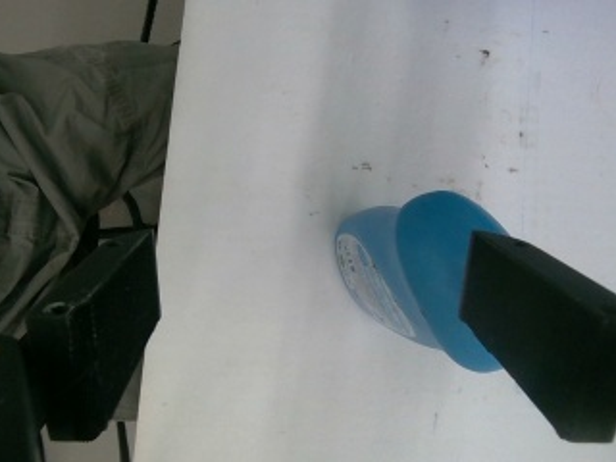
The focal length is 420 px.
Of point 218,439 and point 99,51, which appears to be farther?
point 99,51

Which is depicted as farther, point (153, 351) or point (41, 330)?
point (153, 351)

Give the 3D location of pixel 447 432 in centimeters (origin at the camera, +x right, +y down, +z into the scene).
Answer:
(11.0, 16.1, 34.3)

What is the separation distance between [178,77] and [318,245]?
0.177 metres

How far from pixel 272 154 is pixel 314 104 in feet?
0.179

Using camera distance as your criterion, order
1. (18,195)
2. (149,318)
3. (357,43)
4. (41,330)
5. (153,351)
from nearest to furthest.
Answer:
(41,330)
(149,318)
(153,351)
(357,43)
(18,195)

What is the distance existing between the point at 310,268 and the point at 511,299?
25.1cm

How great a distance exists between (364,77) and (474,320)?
0.292 meters

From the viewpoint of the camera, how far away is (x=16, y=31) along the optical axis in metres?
0.923

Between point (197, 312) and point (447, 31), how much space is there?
1.028ft

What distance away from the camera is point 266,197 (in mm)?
334

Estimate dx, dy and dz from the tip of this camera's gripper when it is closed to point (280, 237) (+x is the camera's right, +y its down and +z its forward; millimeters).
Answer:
(-22, -1, 221)

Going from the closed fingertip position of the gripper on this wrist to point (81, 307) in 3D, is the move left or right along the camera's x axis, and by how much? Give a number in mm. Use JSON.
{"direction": "left", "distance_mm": 34}

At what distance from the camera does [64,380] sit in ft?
0.205

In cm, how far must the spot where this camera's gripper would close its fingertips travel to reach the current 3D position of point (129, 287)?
4.7

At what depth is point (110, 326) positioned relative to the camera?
72mm

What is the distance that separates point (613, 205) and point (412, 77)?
7.97 inches

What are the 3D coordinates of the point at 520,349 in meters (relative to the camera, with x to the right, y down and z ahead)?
(0.041, 0.023, 0.086)

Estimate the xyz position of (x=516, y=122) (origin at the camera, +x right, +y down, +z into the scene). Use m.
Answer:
(0.176, -0.092, 0.370)

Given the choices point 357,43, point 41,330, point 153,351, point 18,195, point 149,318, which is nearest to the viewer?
point 41,330

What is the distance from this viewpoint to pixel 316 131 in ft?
1.126

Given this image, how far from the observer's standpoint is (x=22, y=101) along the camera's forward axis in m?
0.366

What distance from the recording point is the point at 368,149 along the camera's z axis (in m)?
0.349

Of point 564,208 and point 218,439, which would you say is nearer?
point 218,439

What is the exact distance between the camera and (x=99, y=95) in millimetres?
393

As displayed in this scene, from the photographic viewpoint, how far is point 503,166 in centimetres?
36.6

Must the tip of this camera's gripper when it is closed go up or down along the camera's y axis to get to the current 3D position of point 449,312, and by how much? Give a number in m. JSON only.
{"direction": "down", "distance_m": 0.028}
